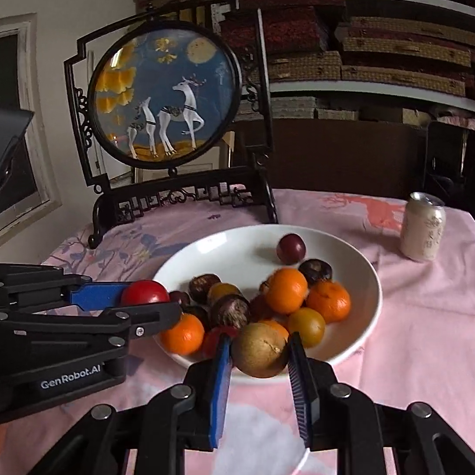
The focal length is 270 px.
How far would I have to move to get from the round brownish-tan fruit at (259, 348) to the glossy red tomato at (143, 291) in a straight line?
About 3 in
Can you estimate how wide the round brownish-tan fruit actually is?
About 1 in
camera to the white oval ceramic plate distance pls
About 10 in
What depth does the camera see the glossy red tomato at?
About 6 in
